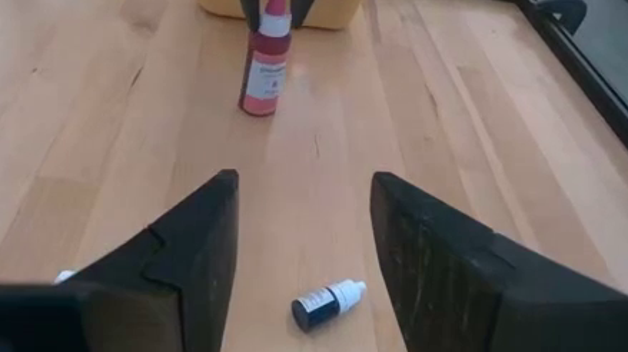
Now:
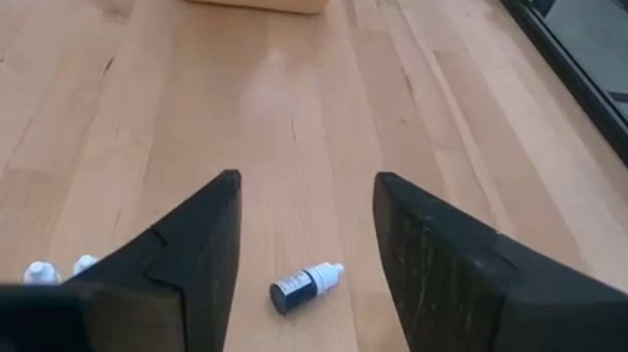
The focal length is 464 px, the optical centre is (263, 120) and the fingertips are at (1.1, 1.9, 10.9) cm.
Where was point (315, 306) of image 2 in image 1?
[337, 324]
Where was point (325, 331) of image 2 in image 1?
[347, 349]
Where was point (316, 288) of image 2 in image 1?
[339, 306]
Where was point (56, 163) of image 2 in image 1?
[84, 173]
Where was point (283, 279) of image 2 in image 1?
[306, 296]
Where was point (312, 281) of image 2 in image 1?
[335, 298]
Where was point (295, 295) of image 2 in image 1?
[317, 312]
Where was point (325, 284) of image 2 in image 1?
[347, 302]
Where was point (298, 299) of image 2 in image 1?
[320, 317]
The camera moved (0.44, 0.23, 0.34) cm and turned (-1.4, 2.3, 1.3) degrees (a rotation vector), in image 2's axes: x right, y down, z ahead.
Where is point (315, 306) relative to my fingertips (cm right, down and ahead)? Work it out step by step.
Same point in image 1: (337, 324)
Lens distortion: small
Corrected for the turn = (337, 324) rotated by (1.4, -2.3, -1.3) degrees = (322, 308)
Parallax in x = 322 − 315 = 7 px, too small to triangulate
Estimated depth ≈ 28.0 cm
Right of the camera = (x − centre x) × depth / focal length = (315 − 263) × 28.0 / 464 = 3.1 cm
Down from the camera = (y − centre y) × depth / focal length = (306 − 120) × 28.0 / 464 = 11.2 cm
Offset = (right, down, depth) − fingertips = (3.1, 11.2, 28.0) − (1.1, 1.9, 10.9) = (2.0, 9.3, 17.1) cm
If I closed now, would that point be between the fingertips? no
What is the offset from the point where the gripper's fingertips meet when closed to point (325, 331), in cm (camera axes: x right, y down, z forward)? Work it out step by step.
Same point in image 1: (347, 349)
Lens distortion: small
Corrected for the turn = (347, 349) rotated by (1.4, -2.3, -1.3) degrees = (332, 332)
Parallax in x = 332 − 325 = 7 px, too small to triangulate
Estimated depth ≈ 27.0 cm
Right of the camera ≈ 3.7 cm
Down from the camera ≈ 12.4 cm
Offset = (right, down, depth) − fingertips = (3.7, 12.4, 27.0) − (1.1, 1.9, 10.9) = (2.6, 10.5, 16.1) cm
If I closed now, would that point be between the fingertips? no
